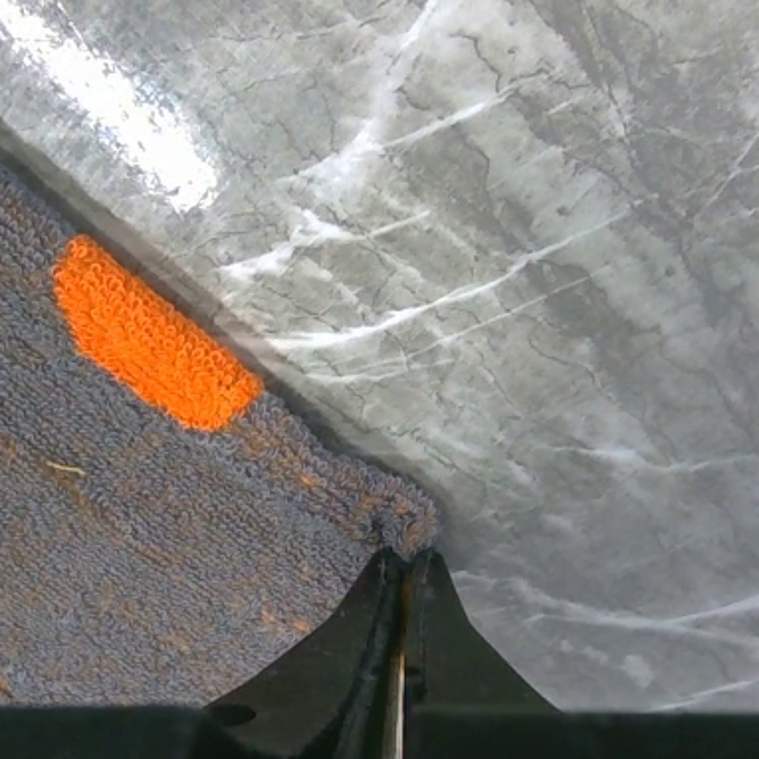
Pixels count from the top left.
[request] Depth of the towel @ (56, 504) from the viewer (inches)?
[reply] 5.7 inches
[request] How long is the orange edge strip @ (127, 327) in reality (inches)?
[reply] 1.4 inches
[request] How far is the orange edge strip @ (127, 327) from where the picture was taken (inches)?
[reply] 5.1 inches
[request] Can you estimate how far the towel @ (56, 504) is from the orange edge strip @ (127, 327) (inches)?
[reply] 1.5 inches
